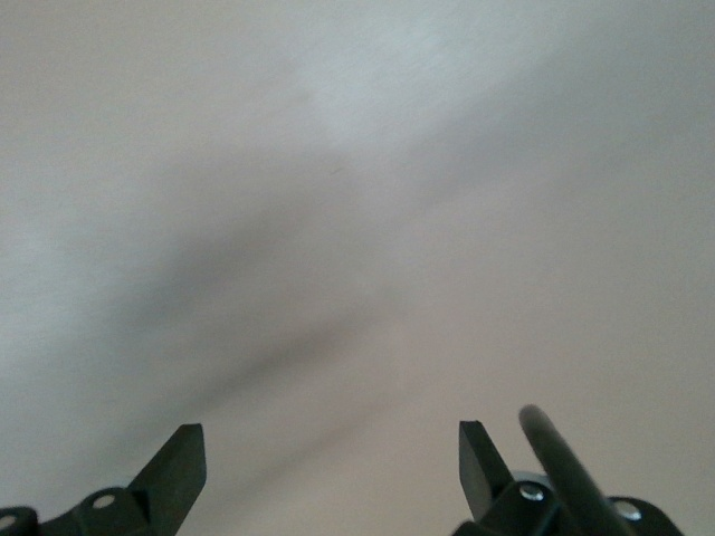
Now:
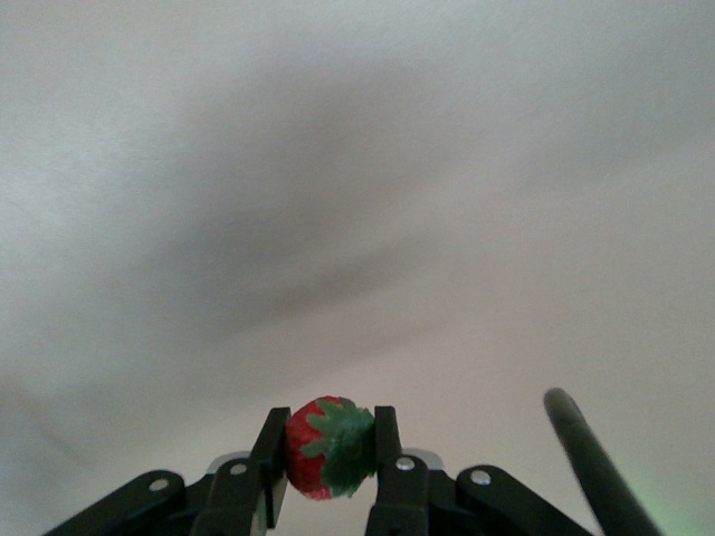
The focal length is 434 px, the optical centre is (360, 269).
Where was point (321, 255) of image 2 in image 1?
[450, 368]
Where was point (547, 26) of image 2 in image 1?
[621, 174]
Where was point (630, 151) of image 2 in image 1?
[688, 254]
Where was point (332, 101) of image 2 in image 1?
[464, 240]
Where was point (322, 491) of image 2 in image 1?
moved
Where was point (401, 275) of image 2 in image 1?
[518, 377]
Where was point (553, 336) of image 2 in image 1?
[646, 414]
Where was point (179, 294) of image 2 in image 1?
[317, 422]
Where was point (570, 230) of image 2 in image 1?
[650, 320]
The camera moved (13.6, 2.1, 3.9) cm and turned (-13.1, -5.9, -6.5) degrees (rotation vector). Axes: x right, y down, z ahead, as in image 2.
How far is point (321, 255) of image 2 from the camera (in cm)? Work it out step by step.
Match in image 1: (450, 368)
Lens distortion: small
With the camera's turn undone = (450, 368) rotated by (13.1, 5.9, 6.5) degrees = (488, 280)
Shift in x = 488 - 321 = 167 px
Pixels from centre = 488 - 360 = 128 px
Depth = (focal length * move right - pixels from centre * move ahead) / shift = (434 * 13.6 - 128 * 3.9) / 167 = (5902.4 - 499.2) / 167 = 5403.2 / 167 = 32.4 cm
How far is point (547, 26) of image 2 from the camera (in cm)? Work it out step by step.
Match in image 1: (621, 174)
Lens distortion: small
With the camera's turn undone = (621, 174) rotated by (13.1, 5.9, 6.5) degrees = (727, 90)
Shift in x = 727 - 547 = 180 px
Pixels from centre = 727 - 360 = 367 px
Depth = (focal length * move right - pixels from centre * move ahead) / shift = (434 * 13.6 - 367 * 3.9) / 180 = (5902.4 - 1431.3) / 180 = 4471.1 / 180 = 24.8 cm
